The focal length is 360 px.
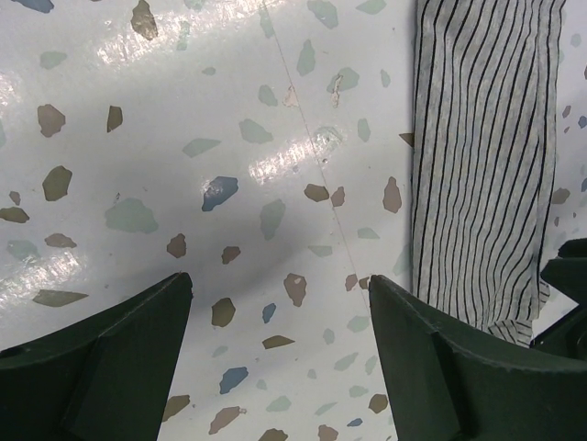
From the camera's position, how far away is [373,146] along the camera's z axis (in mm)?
181

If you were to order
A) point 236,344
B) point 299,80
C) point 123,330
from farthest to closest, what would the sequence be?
1. point 236,344
2. point 299,80
3. point 123,330

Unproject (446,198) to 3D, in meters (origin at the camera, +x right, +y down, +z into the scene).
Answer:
(0.087, -0.015, 0.211)

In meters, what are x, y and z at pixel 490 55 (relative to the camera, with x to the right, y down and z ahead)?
(0.104, -0.091, 0.192)

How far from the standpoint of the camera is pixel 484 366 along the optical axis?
60 mm

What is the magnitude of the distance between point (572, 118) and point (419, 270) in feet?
0.485

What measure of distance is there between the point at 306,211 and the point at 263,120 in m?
0.049

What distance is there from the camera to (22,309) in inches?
5.54

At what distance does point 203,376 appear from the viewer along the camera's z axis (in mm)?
183

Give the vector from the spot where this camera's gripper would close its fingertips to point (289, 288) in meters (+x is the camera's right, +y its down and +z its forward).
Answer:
(0.003, 0.009, 0.039)

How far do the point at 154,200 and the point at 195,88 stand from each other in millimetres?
48

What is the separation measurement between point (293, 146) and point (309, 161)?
0.011 m

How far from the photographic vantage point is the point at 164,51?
0.133m

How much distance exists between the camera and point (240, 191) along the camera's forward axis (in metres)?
0.161

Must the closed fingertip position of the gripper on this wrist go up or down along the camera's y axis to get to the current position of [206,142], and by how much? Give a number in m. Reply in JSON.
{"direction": "up", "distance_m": 0.058}

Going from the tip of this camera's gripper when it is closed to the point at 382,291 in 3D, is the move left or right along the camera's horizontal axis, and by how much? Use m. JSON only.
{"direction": "right", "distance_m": 0.037}

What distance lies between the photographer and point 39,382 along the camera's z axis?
0.197 ft

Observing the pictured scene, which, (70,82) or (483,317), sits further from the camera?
(483,317)

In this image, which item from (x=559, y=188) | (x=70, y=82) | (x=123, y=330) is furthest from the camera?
(x=559, y=188)

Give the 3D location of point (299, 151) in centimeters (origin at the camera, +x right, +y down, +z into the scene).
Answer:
(0.0, -3.4, 16.6)

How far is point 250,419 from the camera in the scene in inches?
8.05

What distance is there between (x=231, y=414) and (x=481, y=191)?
0.199 metres

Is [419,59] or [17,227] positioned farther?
[419,59]

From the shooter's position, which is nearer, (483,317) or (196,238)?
(196,238)

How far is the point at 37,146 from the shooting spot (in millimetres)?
127

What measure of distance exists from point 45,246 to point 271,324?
0.108 m

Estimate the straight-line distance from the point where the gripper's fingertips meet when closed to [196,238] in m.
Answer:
0.043
